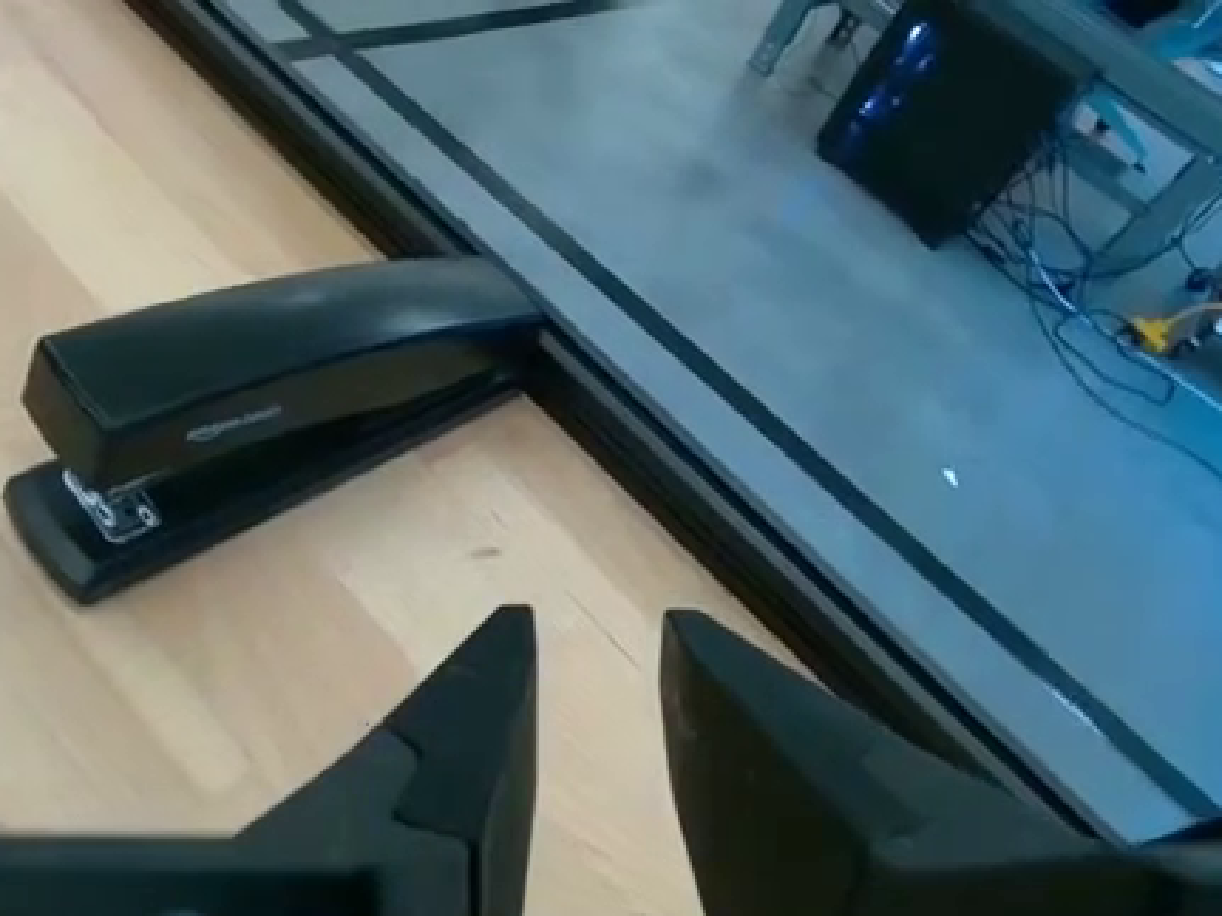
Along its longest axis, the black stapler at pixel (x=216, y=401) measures 148 millimeters.
